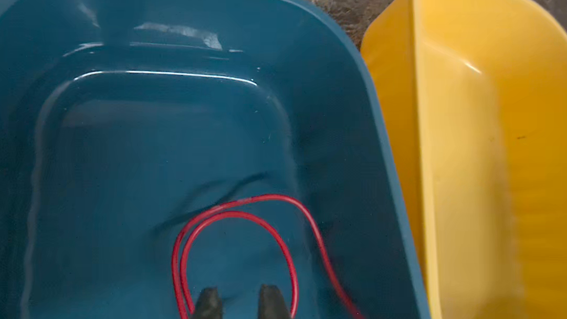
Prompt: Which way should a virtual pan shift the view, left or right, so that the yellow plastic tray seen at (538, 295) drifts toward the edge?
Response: Left

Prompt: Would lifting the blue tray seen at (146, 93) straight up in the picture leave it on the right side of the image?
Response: No

